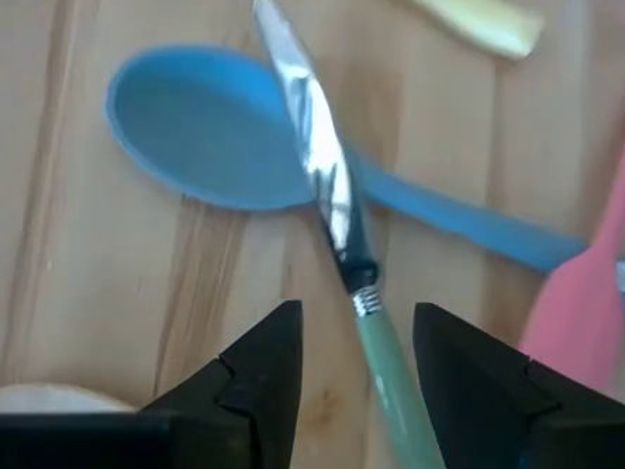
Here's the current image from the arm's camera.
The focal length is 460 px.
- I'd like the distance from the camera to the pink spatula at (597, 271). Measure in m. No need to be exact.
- 0.18 m
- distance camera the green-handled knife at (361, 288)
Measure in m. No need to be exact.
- 0.17 m
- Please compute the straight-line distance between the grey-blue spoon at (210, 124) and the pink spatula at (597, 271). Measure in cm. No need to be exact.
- 16 cm
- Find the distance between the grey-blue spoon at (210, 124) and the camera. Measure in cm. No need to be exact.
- 17 cm
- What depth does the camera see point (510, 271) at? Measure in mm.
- 199 mm
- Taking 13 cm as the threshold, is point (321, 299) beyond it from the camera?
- Yes
